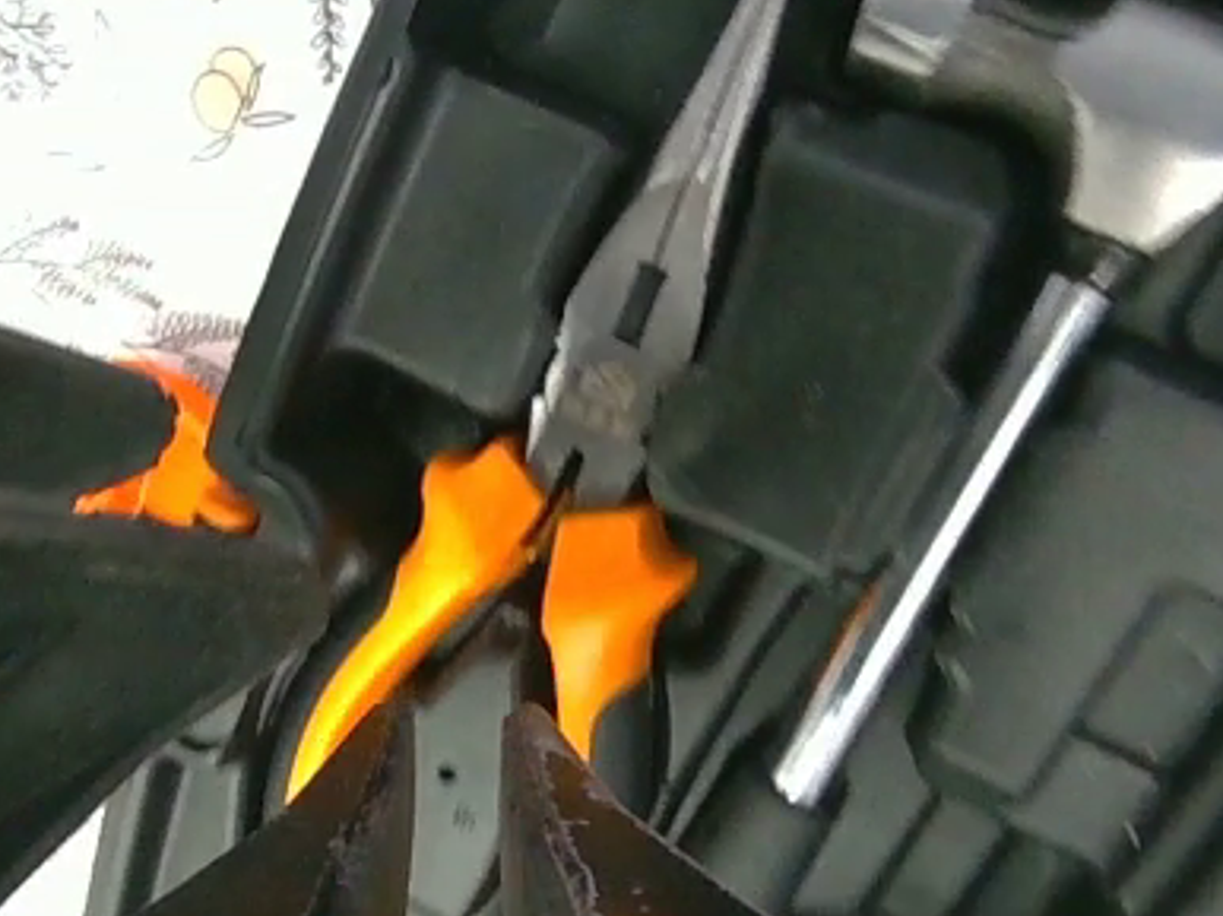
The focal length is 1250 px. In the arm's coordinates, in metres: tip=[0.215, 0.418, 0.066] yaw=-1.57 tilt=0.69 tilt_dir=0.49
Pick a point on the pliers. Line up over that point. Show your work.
Pliers: pixel (559, 499)
Spot straight below the gripper: (533, 657)
Offset right in the picture ≈ 0.003 m
Offset up in the picture ≈ 0.023 m
Picture right, in the arm's axes = (cos(yaw), sin(yaw)) = (cos(-1.57), sin(-1.57)) = (0.001, -1.000)
Picture up, in the arm's axes = (-sin(yaw), cos(yaw)) = (1.000, 0.001)
Move = offset right × picture right + offset up × picture up = 0.003 × (0.001, -1.000) + 0.023 × (1.000, 0.001) = (0.023, -0.003) m
Target = tip + move = (0.215, 0.418) + (0.023, -0.003) = (0.238, 0.415) m
Length of the move = √(0.023² + (-0.003)²) = 0.023 m
Lined up before moving (within 0.02 m)? 0.023 ≥ 0.02, so no
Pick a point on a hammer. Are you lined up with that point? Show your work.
Hammer: pixel (1164, 106)
Spot straight below the gripper: (533, 657)
Offset right in the picture ≈ 0.070 m
Offset up in the picture ≈ 0.072 m
Picture right, in the arm's axes = (cos(yaw), sin(yaw)) = (cos(-1.57), sin(-1.57)) = (0.001, -1.000)
Picture up, in the arm's axes = (-sin(yaw), cos(yaw)) = (1.000, 0.001)
Move = offset right × picture right + offset up × picture up = 0.070 × (0.001, -1.000) + 0.072 × (1.000, 0.001) = (0.072, -0.070) m
Target = tip + move = (0.215, 0.418) + (0.072, -0.070) = (0.287, 0.348) m
Length of the move = √(0.072² + (-0.070)²) = 0.100 m
Lined up (within 0.02 m)? 0.100 ≥ 0.02, so no
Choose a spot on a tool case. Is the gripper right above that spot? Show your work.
Tool case: pixel (1180, 692)
Spot straight below the gripper: (533, 657)
Offset right in the picture ≈ 0.081 m
Offset up in the picture ≈ 0.006 m (measured in the arm's xy plane; from this camera angle, the point appears below the landing spot)
Picture right, in the arm's axes = (cos(yaw), sin(yaw)) = (cos(-1.57), sin(-1.57)) = (0.001, -1.000)
Picture up, in the arm's axes = (-sin(yaw), cos(yaw)) = (1.000, 0.001)
Move = offset right × picture right + offset up × picture up = 0.081 × (0.001, -1.000) + 0.006 × (1.000, 0.001) = (0.006, -0.081) m
Target = tip + move = (0.215, 0.418) + (0.006, -0.081) = (0.221, 0.337) m
Length of the move = √(0.006² + (-0.081)²) = 0.081 m
Lined up (within 0.02 m)? 0.081 ≥ 0.02, so no
